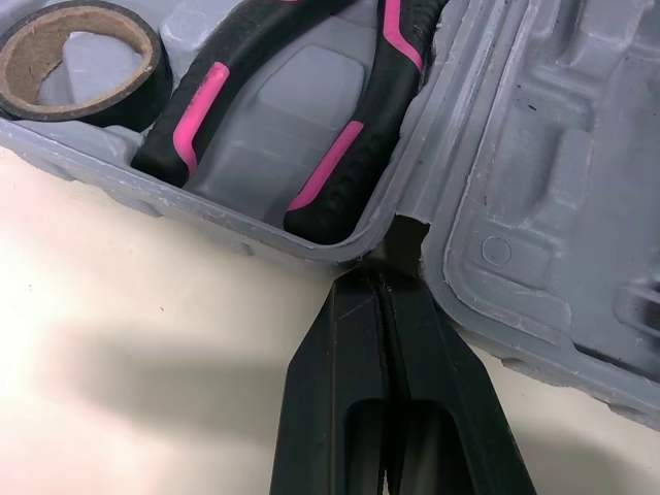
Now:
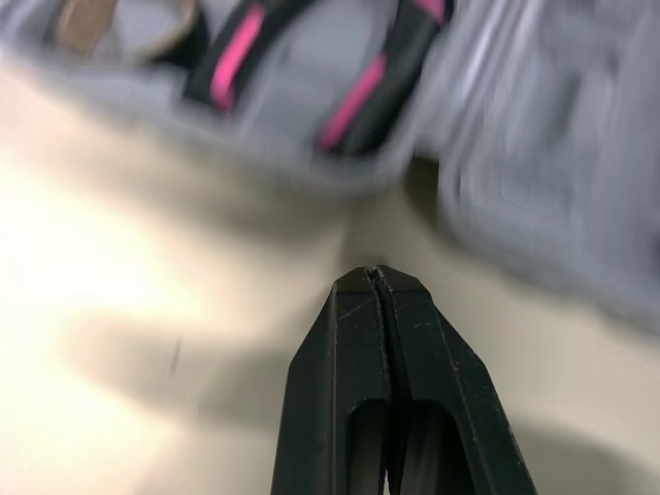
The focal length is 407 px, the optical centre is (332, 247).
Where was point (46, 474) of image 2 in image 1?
out of view
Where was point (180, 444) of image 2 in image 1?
out of view
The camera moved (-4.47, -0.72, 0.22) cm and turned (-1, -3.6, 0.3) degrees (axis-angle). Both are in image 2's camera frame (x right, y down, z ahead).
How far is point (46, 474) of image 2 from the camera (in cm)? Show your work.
Same point in image 1: out of view, so can't triangulate
Estimated depth ≈ 8.5 cm
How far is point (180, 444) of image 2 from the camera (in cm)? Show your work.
Same point in image 1: out of view, so can't triangulate
Estimated depth ≈ 8.8 cm
